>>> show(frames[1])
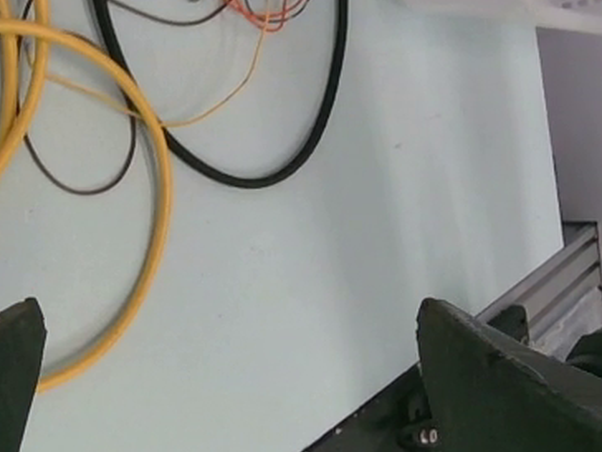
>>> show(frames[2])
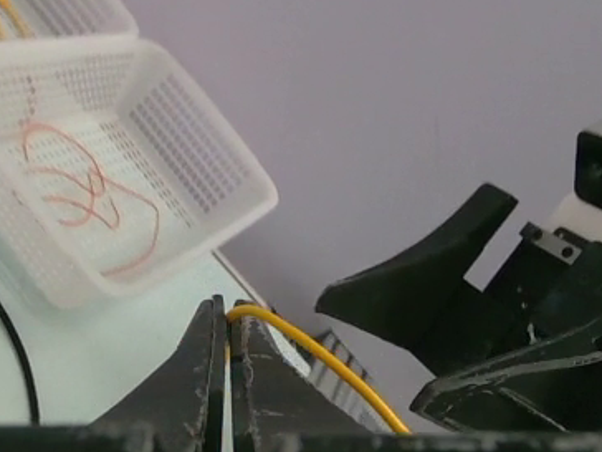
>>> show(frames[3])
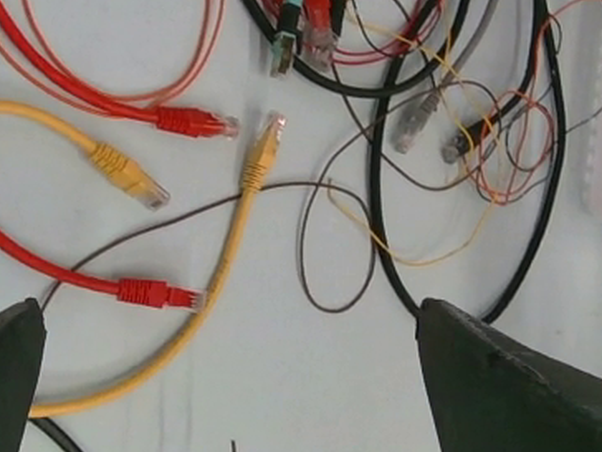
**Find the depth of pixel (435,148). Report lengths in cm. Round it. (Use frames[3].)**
Pixel (435,148) sits about 45 centimeters away.

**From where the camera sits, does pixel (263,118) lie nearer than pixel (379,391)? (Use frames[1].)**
Yes

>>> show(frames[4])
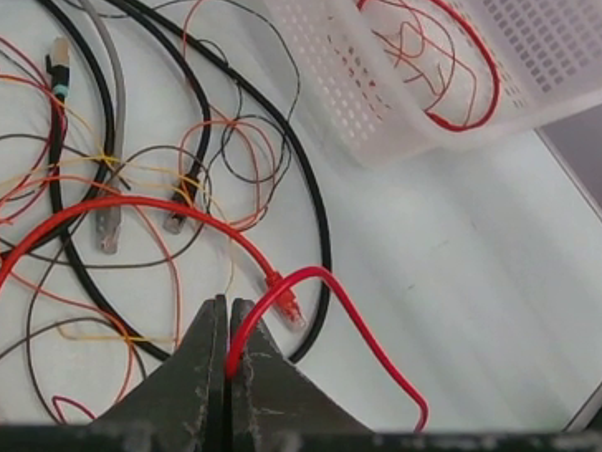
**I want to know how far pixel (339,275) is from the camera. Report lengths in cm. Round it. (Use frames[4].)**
Around 49 centimeters.

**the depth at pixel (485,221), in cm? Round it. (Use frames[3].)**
I'd say 49 centimeters.

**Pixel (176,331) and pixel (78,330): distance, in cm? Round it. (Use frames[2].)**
Estimated: 12 centimeters.

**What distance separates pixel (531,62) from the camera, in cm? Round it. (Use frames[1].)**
It's roughly 66 centimeters from the lens.

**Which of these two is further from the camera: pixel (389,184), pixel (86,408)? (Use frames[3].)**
Pixel (389,184) is deeper.

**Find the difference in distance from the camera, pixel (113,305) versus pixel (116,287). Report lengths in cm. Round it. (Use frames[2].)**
by 13 centimeters

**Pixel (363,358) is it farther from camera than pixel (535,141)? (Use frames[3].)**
No

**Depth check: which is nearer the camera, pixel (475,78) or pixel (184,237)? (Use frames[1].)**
Pixel (184,237) is nearer.

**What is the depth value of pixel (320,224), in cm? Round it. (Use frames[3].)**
Around 39 centimeters.

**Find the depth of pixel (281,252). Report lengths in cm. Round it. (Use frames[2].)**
Its depth is about 87 centimeters.

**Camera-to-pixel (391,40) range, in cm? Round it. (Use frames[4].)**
Approximately 63 centimeters.

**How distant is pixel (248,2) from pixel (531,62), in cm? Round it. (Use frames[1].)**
Estimated: 38 centimeters.

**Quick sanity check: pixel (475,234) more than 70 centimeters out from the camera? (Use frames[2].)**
No

